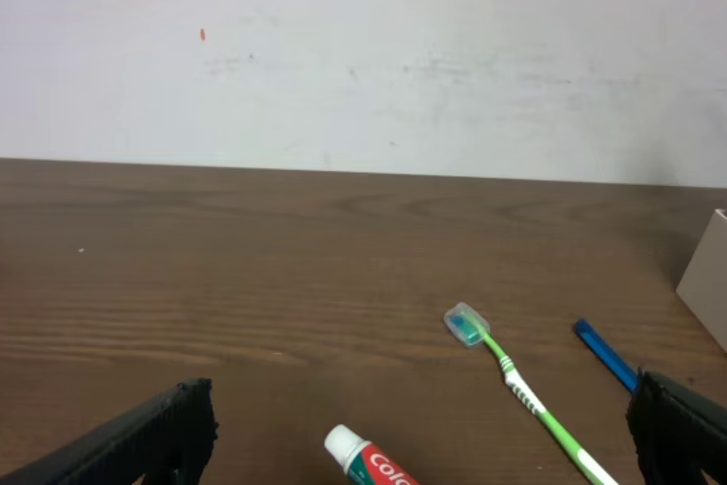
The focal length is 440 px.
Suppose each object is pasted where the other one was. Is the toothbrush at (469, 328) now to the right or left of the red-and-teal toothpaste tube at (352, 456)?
left
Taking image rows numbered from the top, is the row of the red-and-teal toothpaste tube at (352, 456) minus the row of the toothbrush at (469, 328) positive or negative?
positive
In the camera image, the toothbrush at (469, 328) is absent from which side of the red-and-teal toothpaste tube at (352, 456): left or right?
left
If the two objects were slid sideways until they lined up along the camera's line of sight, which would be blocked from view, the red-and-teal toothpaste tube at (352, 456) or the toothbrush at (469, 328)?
the toothbrush
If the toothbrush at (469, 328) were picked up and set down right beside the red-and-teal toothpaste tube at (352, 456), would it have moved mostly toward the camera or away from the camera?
toward the camera
